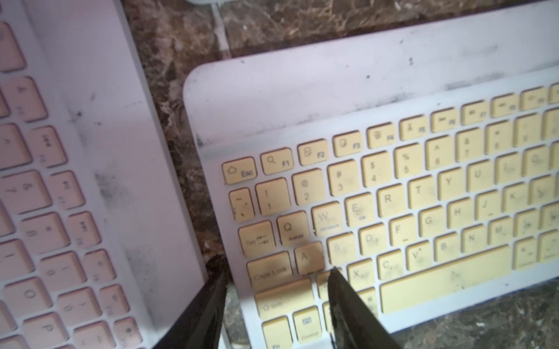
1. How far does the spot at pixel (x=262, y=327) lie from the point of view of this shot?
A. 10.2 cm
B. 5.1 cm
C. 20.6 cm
A
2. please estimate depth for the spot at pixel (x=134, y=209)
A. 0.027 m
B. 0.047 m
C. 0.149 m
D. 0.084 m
D
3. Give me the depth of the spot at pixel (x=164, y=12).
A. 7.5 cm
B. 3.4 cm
A
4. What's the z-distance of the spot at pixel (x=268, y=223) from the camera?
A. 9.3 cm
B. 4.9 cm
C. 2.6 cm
A
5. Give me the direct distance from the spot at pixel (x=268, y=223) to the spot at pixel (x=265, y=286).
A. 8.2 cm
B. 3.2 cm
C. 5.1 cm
B
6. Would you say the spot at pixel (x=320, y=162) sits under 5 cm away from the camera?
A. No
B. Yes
A
